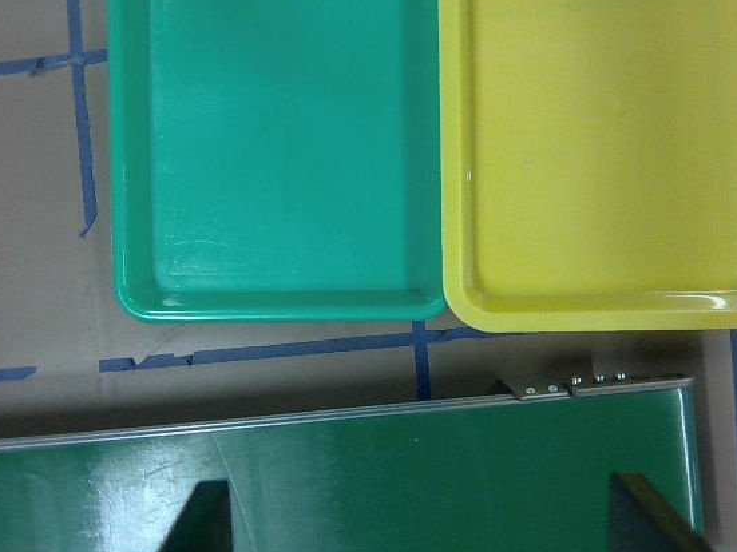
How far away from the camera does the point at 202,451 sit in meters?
0.41

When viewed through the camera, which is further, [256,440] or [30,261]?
[30,261]

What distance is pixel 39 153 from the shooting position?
0.48 meters

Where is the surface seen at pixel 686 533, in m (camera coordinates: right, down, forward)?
(0.059, 0.048, 0.116)

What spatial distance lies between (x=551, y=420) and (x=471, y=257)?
5.10 inches

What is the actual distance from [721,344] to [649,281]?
0.237 feet

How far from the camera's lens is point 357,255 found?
0.47m

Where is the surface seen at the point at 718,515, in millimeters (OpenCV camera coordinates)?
(266, 182, 472)

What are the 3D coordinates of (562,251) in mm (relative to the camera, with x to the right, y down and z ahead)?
(145, -18, 465)

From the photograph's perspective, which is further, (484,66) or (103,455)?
(484,66)

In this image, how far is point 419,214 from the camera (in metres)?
0.47

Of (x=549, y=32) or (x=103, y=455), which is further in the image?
(x=549, y=32)

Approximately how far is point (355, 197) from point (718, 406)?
0.32 metres

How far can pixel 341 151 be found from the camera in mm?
467

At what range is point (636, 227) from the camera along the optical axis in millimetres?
462

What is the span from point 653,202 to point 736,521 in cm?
25.1

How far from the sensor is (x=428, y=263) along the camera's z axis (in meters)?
0.47

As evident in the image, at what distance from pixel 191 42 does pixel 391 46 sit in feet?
0.49

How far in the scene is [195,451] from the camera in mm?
413

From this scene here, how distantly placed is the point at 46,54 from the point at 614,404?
485mm

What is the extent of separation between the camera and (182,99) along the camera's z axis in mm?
470
